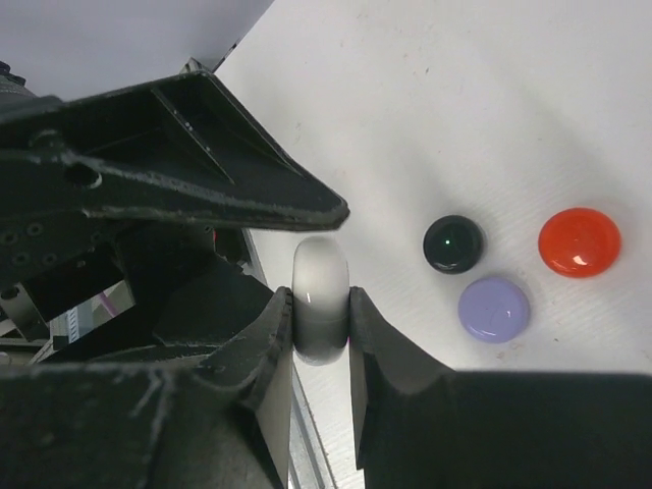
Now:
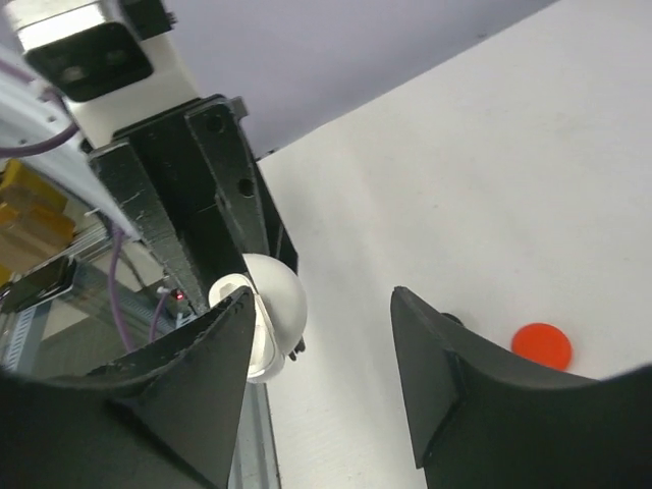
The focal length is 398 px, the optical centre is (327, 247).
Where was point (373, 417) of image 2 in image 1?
hidden
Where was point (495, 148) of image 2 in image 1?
out of view
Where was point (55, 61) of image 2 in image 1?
moved
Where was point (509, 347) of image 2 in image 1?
[538, 244]
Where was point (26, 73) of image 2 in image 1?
out of view
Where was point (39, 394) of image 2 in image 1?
on the gripper
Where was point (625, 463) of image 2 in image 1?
on the gripper
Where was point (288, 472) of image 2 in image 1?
[319, 409]
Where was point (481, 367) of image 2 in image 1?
on the gripper
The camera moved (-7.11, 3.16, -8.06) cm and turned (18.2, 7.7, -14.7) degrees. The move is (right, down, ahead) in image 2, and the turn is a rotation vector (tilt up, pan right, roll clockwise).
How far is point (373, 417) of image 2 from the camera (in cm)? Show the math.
Match in image 1: hidden, so can't triangulate
Depth by eye: about 39.0 cm
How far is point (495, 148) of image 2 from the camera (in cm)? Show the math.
Match in image 1: out of view, so can't triangulate
Depth by eye: about 52.6 cm
